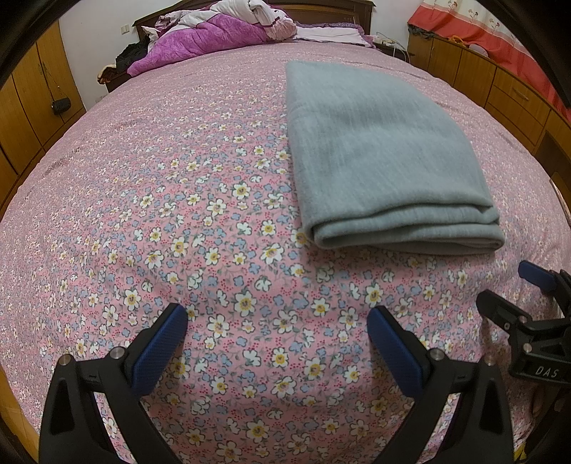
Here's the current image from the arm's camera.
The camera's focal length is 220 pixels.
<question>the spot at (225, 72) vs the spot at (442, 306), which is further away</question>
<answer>the spot at (225, 72)</answer>
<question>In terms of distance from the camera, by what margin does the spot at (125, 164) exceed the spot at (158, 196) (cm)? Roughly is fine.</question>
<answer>3 cm</answer>
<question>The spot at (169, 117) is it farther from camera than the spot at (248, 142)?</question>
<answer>yes</answer>
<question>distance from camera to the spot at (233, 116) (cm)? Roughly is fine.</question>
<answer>19 cm</answer>
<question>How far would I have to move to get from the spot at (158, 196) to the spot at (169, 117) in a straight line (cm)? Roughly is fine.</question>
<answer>15 cm</answer>
